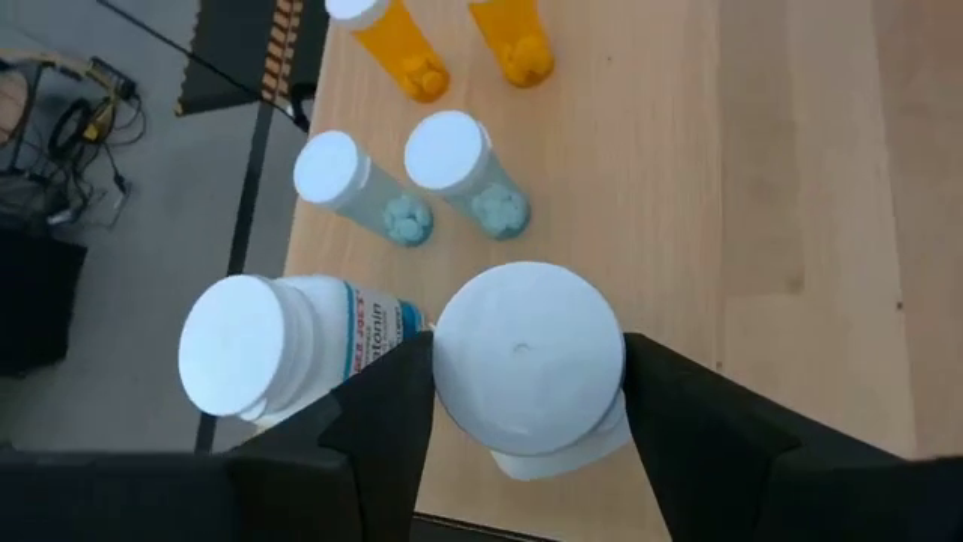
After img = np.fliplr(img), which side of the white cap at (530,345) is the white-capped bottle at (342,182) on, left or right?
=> Right.
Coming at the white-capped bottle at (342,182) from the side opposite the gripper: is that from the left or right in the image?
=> Left.
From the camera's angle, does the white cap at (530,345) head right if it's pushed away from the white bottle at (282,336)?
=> Yes.
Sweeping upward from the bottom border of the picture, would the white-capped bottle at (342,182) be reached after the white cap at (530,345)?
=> Yes.
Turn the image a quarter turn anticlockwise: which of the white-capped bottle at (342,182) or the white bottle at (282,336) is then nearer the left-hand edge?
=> The white-capped bottle.
